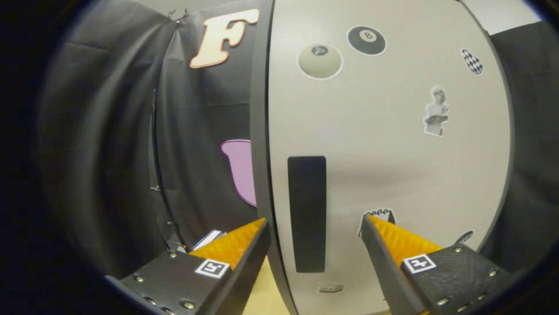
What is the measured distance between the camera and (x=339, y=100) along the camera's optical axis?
15.1cm

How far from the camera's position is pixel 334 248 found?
0.170 m

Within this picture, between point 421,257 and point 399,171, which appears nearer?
point 421,257

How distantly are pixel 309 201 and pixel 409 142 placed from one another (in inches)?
4.50

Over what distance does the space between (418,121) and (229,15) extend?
870mm

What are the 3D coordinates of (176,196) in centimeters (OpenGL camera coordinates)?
(-43.2, -18.5, -67.8)

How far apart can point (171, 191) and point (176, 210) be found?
0.098 meters

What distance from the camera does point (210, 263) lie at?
0.079 meters

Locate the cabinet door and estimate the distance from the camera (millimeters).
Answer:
[387,144], 150 millimeters

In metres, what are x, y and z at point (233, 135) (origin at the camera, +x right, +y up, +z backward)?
(-0.161, 0.083, -0.630)

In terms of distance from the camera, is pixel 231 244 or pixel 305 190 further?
pixel 305 190

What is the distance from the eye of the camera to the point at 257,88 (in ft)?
0.524

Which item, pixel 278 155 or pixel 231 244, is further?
pixel 278 155

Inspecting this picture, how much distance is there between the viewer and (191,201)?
685mm

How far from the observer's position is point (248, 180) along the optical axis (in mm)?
637

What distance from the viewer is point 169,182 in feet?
2.202

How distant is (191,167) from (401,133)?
69.8 cm

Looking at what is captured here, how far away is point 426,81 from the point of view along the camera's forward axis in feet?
0.441
